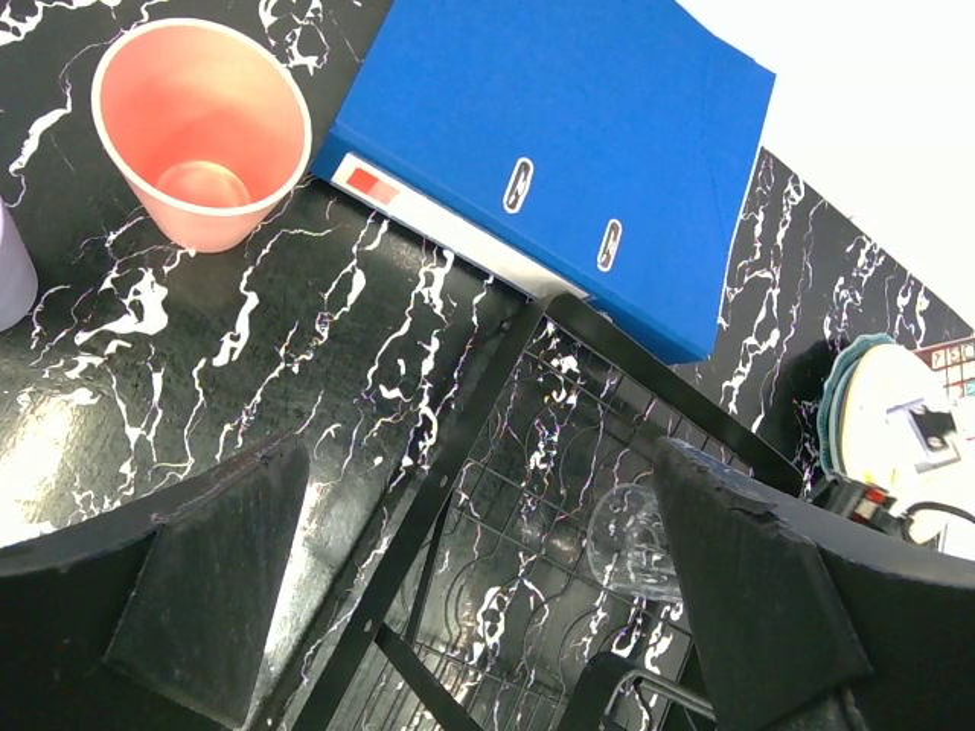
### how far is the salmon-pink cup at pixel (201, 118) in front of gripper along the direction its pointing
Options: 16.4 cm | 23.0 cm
23.0 cm

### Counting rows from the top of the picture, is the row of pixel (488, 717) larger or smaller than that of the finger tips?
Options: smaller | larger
larger

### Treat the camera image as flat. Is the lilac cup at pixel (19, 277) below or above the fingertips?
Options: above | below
above

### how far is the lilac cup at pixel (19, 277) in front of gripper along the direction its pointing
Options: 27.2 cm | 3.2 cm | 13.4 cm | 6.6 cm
13.4 cm

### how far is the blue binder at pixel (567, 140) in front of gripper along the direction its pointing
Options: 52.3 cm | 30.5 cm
30.5 cm

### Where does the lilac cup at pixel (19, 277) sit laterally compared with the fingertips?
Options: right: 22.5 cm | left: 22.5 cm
left: 22.5 cm

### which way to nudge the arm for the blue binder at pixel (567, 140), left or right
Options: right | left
right

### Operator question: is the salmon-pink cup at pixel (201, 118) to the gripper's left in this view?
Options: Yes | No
Yes

